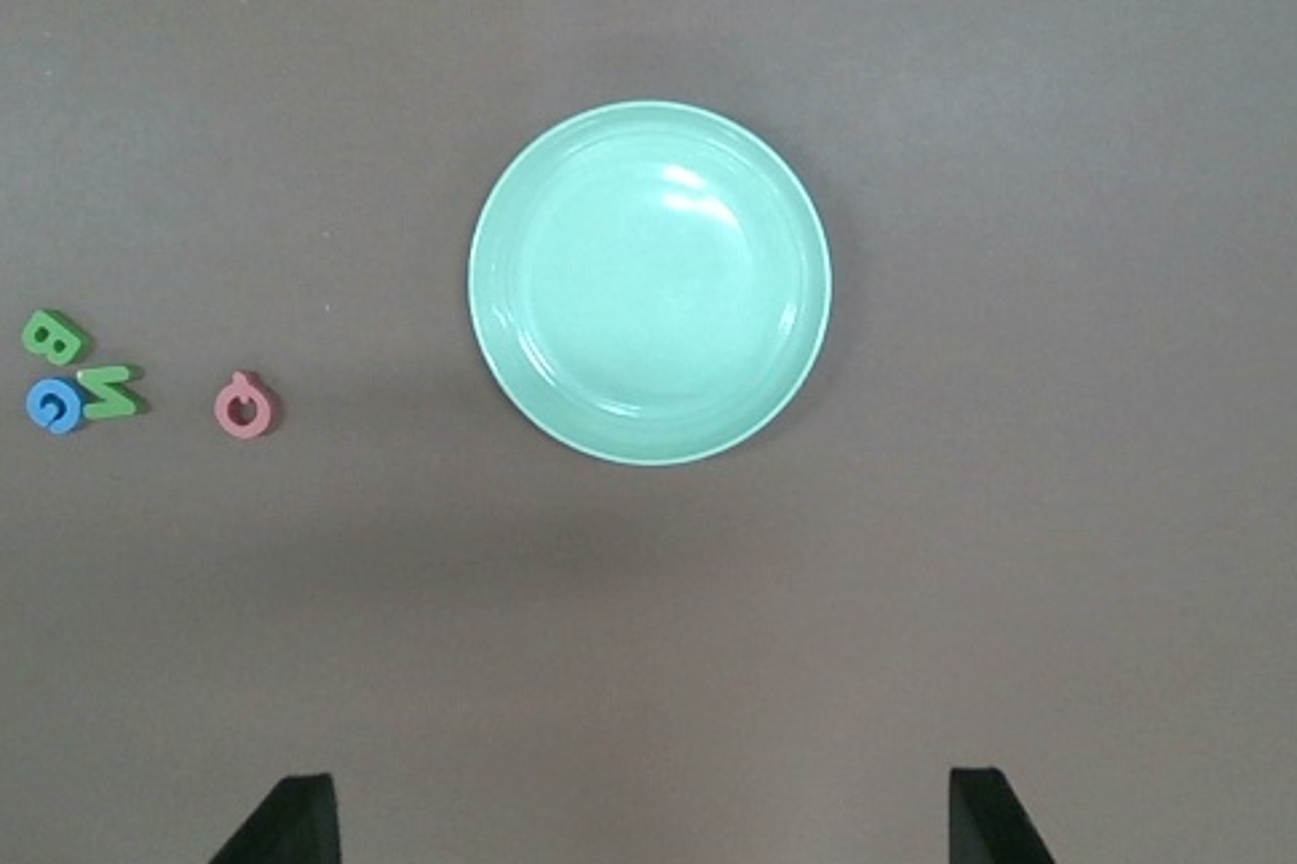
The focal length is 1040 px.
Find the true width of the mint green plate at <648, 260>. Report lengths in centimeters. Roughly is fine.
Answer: 20 centimeters.
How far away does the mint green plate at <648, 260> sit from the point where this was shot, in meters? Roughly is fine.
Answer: 0.58 meters.
